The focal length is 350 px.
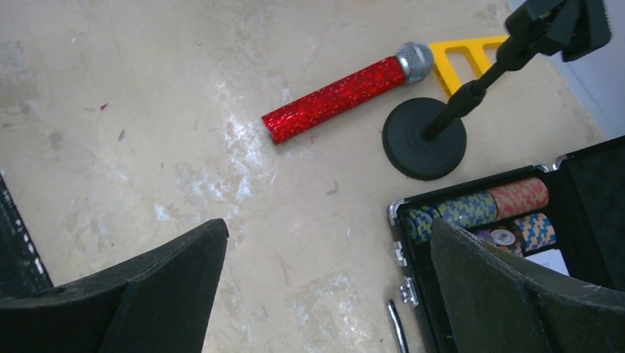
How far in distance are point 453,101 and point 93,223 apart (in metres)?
0.427

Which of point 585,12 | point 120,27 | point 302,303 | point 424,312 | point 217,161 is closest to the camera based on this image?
point 585,12

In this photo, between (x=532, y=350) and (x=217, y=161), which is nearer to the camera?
(x=532, y=350)

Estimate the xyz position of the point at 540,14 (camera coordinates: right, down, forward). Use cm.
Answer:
(12.7, -9.0, 18.9)

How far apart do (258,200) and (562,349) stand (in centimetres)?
39.1

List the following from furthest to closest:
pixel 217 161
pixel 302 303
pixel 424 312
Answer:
pixel 217 161 > pixel 302 303 > pixel 424 312

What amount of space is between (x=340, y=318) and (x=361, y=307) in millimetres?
28

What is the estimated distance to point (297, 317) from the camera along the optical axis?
41.0cm

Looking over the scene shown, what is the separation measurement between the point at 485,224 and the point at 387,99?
20.1 cm

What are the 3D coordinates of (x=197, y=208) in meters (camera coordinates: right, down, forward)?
(-0.138, 0.039, 0.433)

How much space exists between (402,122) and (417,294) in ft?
0.688

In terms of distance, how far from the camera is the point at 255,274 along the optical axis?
1.375ft

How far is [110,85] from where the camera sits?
0.461 metres

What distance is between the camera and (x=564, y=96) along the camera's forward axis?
47.7 cm

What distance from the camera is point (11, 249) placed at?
0.415 m

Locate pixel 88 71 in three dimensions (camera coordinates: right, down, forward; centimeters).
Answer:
(-28.5, -13.4, 46.4)

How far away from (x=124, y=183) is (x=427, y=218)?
0.363 m

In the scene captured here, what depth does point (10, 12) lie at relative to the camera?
47.8 centimetres

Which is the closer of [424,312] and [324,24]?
[424,312]

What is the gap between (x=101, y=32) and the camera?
47.6 centimetres

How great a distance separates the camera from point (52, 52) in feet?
1.536

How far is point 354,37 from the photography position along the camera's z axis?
1.589 ft

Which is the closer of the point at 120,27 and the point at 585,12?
the point at 585,12
